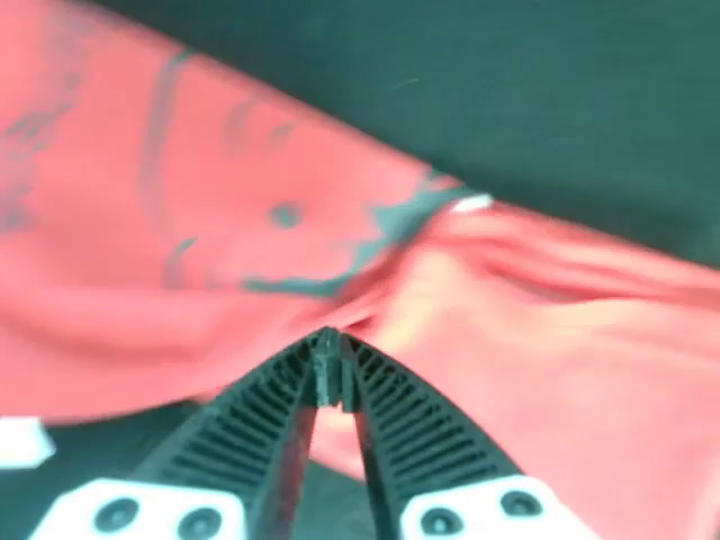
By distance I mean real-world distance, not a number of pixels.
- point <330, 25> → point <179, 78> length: 5.3 centimeters.
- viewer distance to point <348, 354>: 12.1 centimeters.
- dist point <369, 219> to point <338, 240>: 1.3 centimeters.
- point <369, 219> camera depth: 17.8 centimeters.
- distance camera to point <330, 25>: 17.1 centimeters.
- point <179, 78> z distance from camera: 16.9 centimeters.
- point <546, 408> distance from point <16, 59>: 21.8 centimeters.
